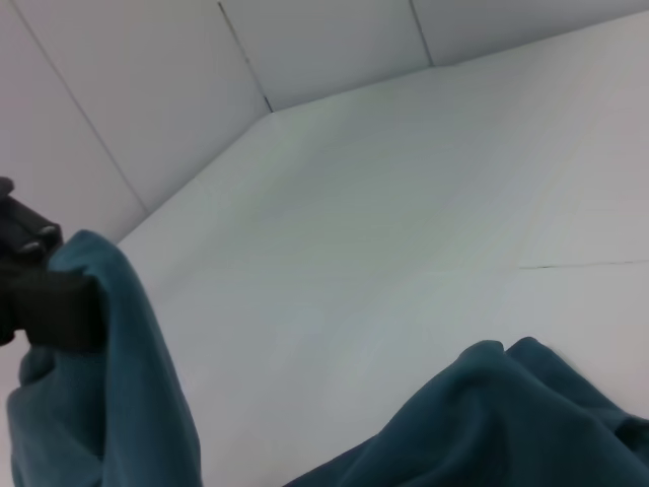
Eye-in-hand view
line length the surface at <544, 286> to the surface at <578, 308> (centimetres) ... 3.9
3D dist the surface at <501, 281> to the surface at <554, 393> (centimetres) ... 15.1
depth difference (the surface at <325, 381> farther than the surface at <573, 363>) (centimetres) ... 8.7
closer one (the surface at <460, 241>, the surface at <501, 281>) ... surface at <501, 281>
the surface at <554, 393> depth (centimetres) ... 34.6
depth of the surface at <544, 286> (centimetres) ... 46.0
